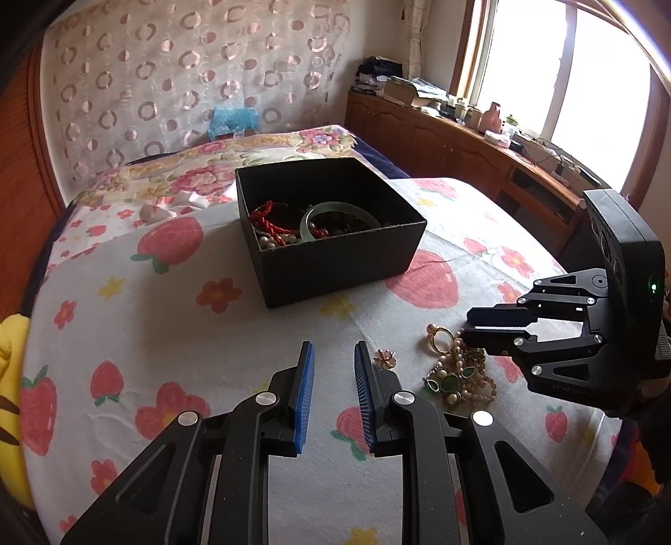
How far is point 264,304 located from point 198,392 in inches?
3.19

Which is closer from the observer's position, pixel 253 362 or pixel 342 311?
pixel 253 362

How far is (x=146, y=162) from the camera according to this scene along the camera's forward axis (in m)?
0.894

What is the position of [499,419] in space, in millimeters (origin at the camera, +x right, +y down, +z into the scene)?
(119, 97, 140)

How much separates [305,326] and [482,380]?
0.436ft

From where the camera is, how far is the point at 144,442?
0.103 meters

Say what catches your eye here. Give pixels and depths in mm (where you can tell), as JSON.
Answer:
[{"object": "black open box", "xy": [336, 256], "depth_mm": 168}, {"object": "yellow cushion", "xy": [8, 377]}, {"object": "gold ring", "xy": [438, 340]}, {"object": "small earring", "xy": [384, 358], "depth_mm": 159}, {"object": "flowered bed", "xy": [201, 167], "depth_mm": 912}, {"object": "green bangle", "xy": [339, 220]}]

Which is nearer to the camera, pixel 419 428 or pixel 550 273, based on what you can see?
pixel 419 428

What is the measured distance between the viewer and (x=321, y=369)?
6.23 inches

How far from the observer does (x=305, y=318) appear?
0.182 m

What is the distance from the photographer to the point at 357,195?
25.6cm

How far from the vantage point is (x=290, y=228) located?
0.784 ft

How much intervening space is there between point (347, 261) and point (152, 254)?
0.615 feet

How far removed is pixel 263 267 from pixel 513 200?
134.4cm

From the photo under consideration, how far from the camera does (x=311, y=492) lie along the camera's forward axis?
10.6 cm

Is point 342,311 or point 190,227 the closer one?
point 342,311

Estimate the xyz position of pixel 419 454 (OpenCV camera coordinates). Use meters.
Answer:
(0.021, 0.042, 0.052)

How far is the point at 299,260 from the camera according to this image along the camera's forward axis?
15.6 centimetres
